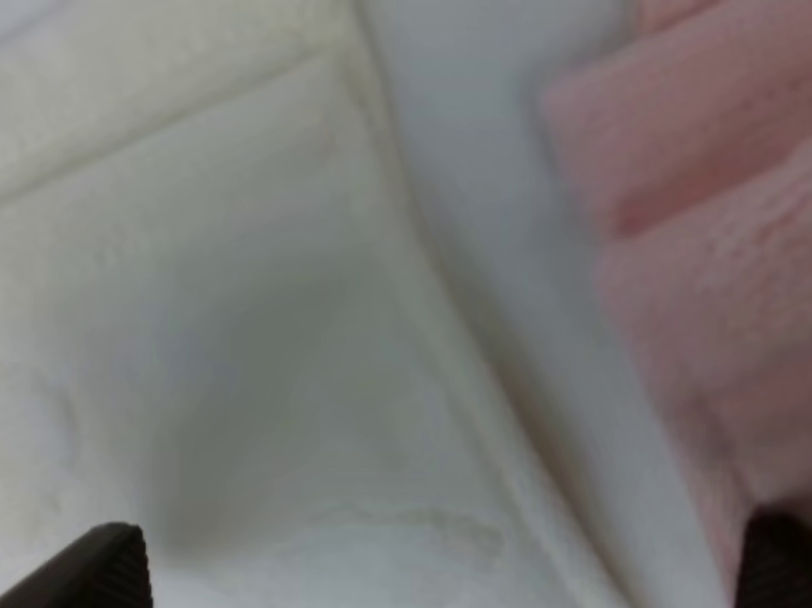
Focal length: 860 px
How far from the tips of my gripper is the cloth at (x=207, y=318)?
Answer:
The cloth at (x=207, y=318) lies roughly 5 cm from the fingertips.
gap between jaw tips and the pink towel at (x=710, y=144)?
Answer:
Distance from the fingertips to the pink towel at (x=710, y=144): 7 cm.
